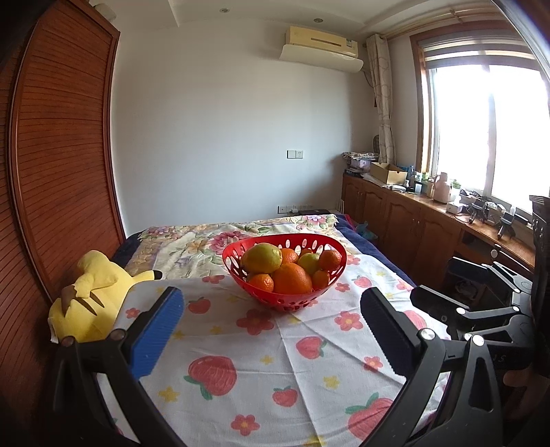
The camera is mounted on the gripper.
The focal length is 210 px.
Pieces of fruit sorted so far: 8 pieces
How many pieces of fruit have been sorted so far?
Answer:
So far, 8 pieces of fruit have been sorted.
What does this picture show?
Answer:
A robot gripper's view of a room where a red basket of fruit sits on a strawberry-patterned cloth, with a yellow plush toy to the left and wooden cabinets under a window to the right.
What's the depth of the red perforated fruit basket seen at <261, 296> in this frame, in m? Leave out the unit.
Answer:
0.33
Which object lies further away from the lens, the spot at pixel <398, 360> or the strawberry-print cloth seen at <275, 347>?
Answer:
strawberry-print cloth seen at <275, 347>
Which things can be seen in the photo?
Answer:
Fruit basket, patterned cloth, yellow plush toy, air conditioner, wooden cabinets, window, gripper fingers.
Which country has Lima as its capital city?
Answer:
Lima is the capital city of Peru.
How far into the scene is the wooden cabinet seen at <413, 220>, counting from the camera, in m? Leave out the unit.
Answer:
1.35
